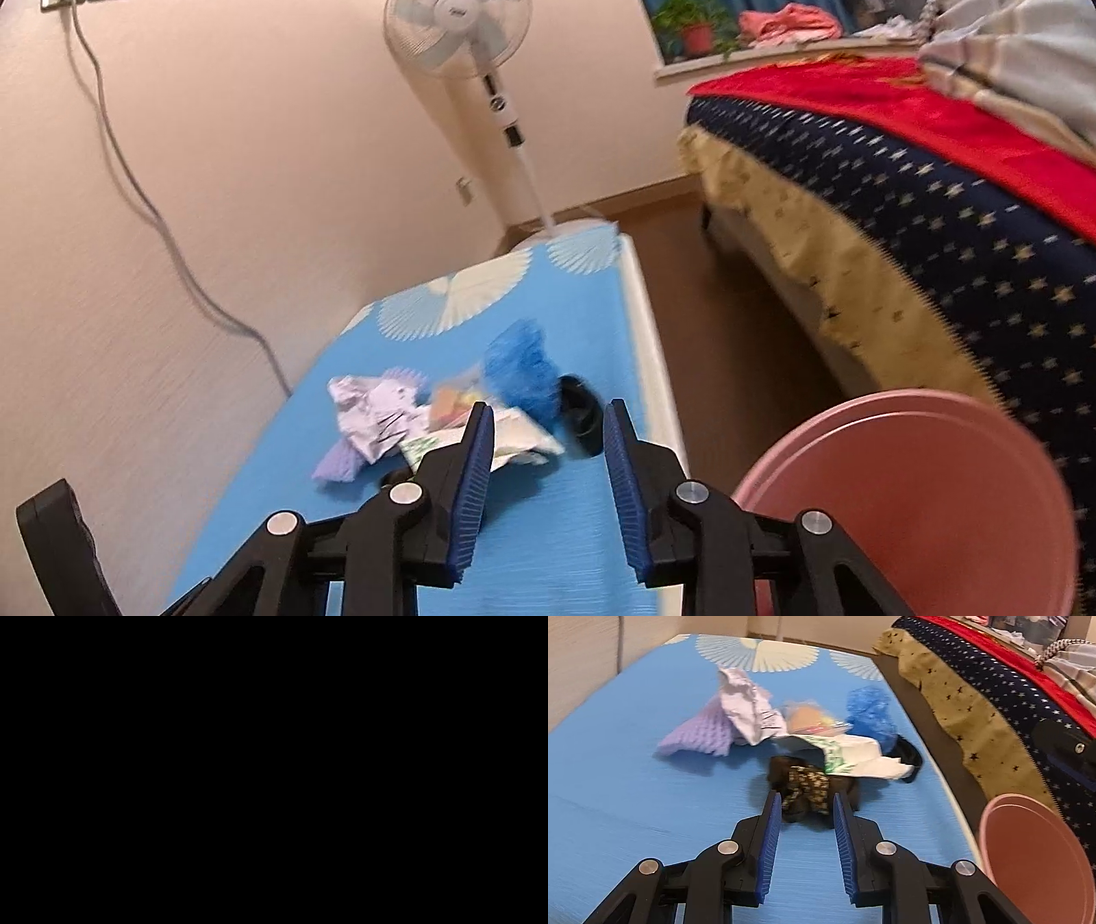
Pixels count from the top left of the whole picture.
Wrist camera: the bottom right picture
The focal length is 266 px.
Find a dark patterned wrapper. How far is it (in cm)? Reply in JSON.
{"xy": [809, 789], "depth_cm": 19.6}
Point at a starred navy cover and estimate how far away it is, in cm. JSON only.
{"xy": [1003, 709], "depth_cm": 43.3}
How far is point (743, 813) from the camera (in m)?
0.204
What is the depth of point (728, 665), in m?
0.441
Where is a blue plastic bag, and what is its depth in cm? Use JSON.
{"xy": [869, 714], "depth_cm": 28.4}
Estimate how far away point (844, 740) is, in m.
0.235
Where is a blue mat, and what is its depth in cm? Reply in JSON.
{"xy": [594, 795], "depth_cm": 17.0}
